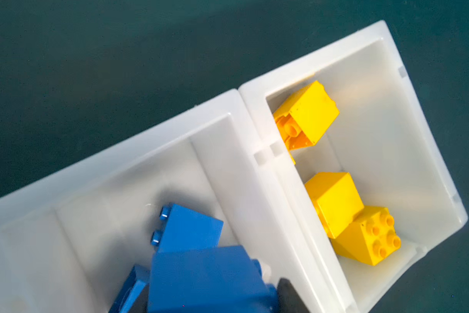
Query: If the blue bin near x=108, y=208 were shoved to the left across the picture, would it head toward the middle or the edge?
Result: The edge
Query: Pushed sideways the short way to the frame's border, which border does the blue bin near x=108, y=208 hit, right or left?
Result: Left
